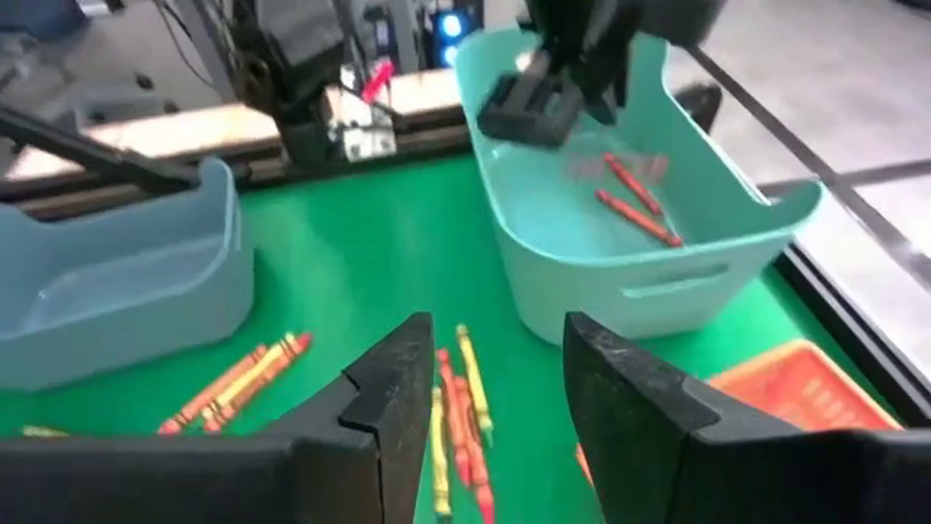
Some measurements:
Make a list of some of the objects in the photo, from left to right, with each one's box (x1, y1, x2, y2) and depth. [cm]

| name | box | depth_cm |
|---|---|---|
| blue gray plastic bin | [0, 160, 253, 390] | 39.6 |
| orange crayon | [157, 345, 268, 434] | 31.7 |
| yellow crayon | [201, 333, 300, 421] | 34.7 |
| orange crayon | [202, 333, 311, 432] | 34.3 |
| orange crayon | [436, 348, 471, 486] | 30.2 |
| mint green plastic bin | [455, 29, 822, 344] | 39.9 |
| orange crayon | [455, 377, 495, 524] | 27.1 |
| yellow crayon | [457, 325, 493, 444] | 30.8 |
| orange crayon | [595, 189, 682, 247] | 41.7 |
| red crayon | [605, 153, 662, 215] | 44.5 |
| orange plastic basket | [708, 341, 902, 431] | 27.3 |

